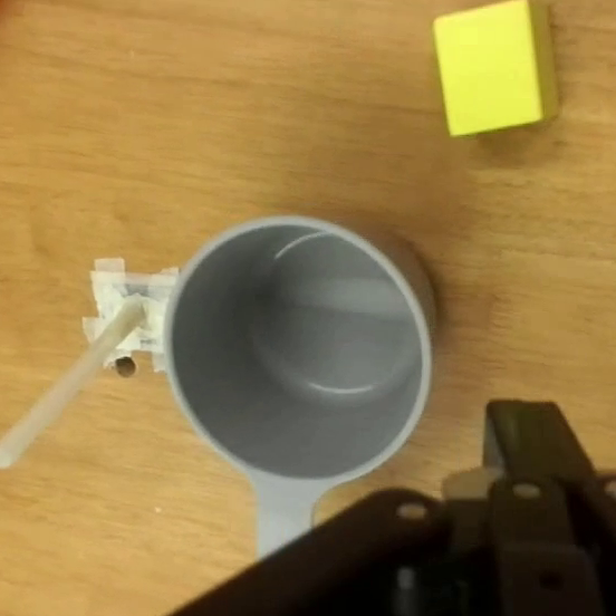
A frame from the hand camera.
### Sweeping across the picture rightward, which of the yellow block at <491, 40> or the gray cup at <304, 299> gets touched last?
The yellow block

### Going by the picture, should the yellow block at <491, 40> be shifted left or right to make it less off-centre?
Left

